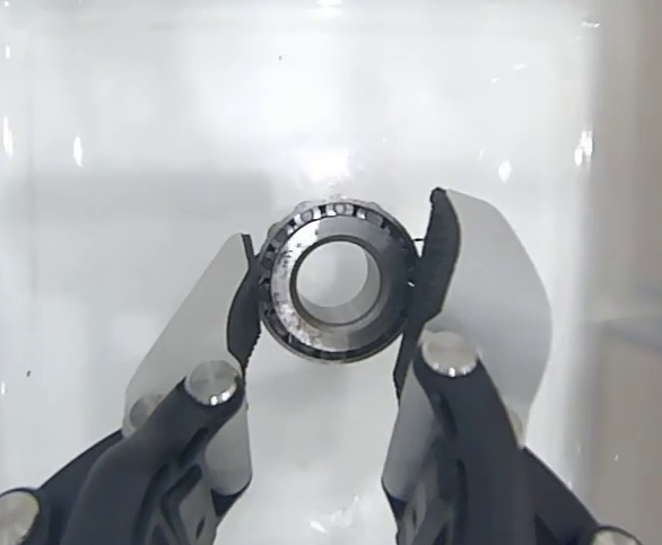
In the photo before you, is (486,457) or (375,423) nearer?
(486,457)

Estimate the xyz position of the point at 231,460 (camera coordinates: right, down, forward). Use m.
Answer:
(-0.017, 0.031, 0.090)

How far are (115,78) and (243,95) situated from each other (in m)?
0.035

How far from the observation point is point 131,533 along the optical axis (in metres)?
0.067

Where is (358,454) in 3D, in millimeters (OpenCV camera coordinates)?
(7, 54, 164)

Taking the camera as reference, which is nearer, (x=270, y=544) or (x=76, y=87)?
(x=76, y=87)

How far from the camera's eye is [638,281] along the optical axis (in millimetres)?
150

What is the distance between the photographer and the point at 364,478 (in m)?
0.166

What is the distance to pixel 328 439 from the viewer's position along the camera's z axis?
16.2cm

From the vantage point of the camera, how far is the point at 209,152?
0.477 ft

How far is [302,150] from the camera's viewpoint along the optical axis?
148 mm

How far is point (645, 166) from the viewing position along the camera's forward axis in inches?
5.67

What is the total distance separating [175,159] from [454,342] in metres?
0.095

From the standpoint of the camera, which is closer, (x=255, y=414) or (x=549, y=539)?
(x=549, y=539)

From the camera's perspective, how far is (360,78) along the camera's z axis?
146 millimetres

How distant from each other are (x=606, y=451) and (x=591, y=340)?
0.110 ft
